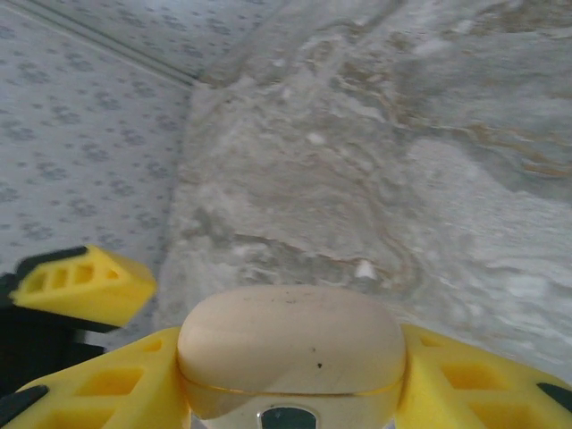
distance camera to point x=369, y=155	35.6 centimetres
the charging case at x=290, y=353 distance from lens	7.0 centimetres
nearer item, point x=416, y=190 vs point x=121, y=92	Point x=416, y=190
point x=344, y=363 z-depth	6.9 centimetres
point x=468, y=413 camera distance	5.4 centimetres
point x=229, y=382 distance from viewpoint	7.1 centimetres
